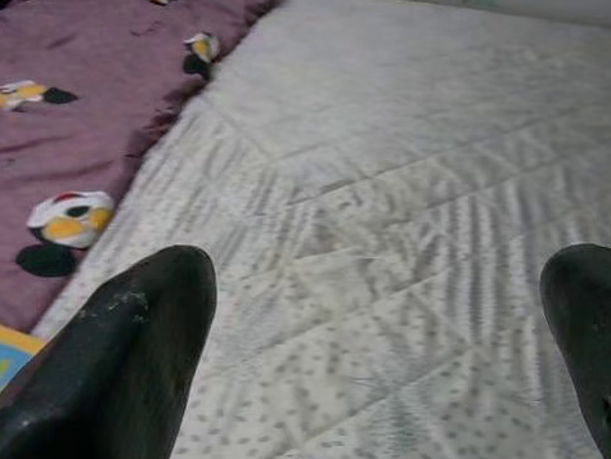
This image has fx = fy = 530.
Query: What distance is point [84, 22] from the camera at?
Result: 0.991 meters.
Query: How far does the camera sit from point [466, 409]?
Result: 0.441 meters.
Query: I'd like the distance from the camera to point [264, 197].
Result: 0.664 meters.
Query: What is the depth value of point [305, 252]?
Result: 0.589 meters.
Query: Using depth, how far is point [335, 183] from point [264, 197]?
Result: 0.095 meters.
Query: Along the viewing direction, how far away is point [530, 404]?
Result: 0.444 meters.
